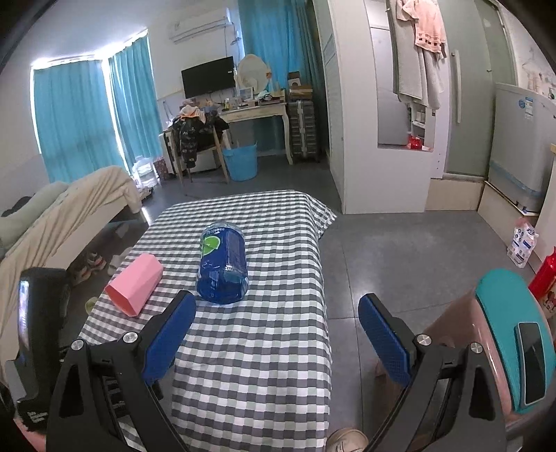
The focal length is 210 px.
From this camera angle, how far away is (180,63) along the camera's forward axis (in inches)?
80.18

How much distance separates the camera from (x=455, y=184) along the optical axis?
112.3 centimetres

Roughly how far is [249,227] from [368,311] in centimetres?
34.6

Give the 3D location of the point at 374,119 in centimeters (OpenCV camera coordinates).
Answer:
(53.3, -62.6, 98.1)

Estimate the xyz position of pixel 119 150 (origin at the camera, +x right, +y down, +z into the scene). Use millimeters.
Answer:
(-2778, -1447, 2789)

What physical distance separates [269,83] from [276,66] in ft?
0.859

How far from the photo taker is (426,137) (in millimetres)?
993

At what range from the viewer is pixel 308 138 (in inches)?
85.10

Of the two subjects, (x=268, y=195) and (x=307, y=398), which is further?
(x=268, y=195)

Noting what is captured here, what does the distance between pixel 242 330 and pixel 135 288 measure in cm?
16.9

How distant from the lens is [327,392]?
0.172 meters

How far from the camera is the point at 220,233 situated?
0.299m

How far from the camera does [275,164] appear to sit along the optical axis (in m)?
2.395

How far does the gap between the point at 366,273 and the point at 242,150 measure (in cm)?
158.5

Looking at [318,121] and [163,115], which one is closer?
[318,121]

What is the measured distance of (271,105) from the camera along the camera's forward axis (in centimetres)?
200.3

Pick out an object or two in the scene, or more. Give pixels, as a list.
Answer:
- bed [62, 222]

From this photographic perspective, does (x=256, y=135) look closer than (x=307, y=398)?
No
